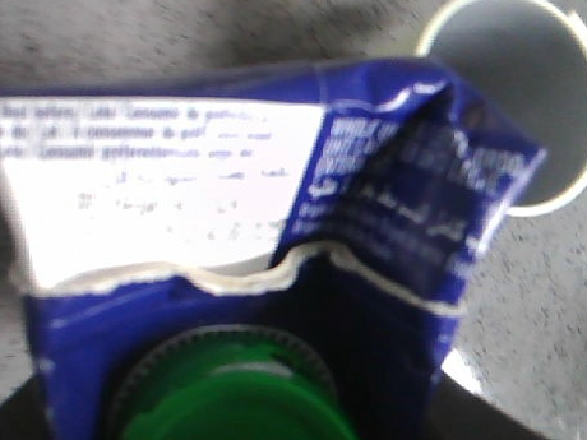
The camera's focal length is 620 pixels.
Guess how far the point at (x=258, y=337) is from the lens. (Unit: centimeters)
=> 8.4
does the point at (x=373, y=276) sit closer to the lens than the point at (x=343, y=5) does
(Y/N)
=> Y
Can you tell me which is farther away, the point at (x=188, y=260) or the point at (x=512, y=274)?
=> point at (x=512, y=274)
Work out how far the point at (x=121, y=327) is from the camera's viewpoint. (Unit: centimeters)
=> 7.4
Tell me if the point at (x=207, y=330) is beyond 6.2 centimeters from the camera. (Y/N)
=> Y
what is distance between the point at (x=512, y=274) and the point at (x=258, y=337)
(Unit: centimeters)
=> 28.5
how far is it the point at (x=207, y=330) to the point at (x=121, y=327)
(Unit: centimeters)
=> 1.2
